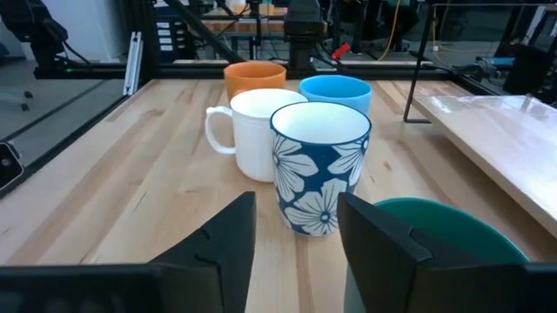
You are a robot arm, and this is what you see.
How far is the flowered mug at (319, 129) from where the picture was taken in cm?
Seen from the camera, the flowered mug at (319, 129) lies at a depth of 26.8 centimeters.

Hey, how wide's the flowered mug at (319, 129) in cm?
To fit around the flowered mug at (319, 129), the fingers should spread 7.1 centimeters.

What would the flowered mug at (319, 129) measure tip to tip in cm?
Along its longest axis, the flowered mug at (319, 129) measures 12.3 centimeters.

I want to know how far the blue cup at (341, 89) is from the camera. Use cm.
The range from the camera to the blue cup at (341, 89) is 38.3 centimeters.

